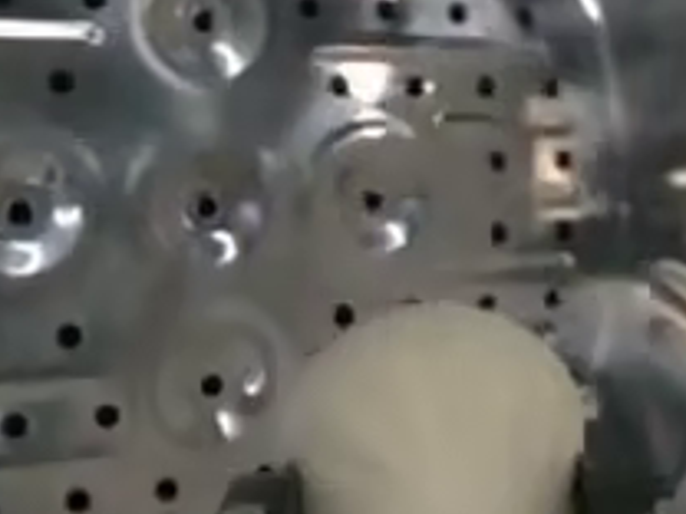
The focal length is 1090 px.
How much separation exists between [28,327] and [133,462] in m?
0.047

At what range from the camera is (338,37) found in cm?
32.3

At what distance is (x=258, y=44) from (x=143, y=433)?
115mm

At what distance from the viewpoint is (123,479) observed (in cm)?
30.5

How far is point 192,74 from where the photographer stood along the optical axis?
0.308m

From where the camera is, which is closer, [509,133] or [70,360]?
[70,360]

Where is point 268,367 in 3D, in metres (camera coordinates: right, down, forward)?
(-0.021, 0.032, 0.317)

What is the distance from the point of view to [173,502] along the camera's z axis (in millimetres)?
310

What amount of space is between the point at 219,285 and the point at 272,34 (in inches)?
2.91

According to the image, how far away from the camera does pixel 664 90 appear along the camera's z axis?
0.322m

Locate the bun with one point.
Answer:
[430,446]

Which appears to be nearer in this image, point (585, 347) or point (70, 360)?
point (70, 360)

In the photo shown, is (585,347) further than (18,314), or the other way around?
(585,347)

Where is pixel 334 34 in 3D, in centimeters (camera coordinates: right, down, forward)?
(-0.2, -6.6, 32.3)

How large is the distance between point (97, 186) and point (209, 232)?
3.3 centimetres

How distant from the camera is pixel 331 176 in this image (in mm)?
323

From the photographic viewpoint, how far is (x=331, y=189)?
0.323m

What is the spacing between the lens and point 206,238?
31.0 centimetres
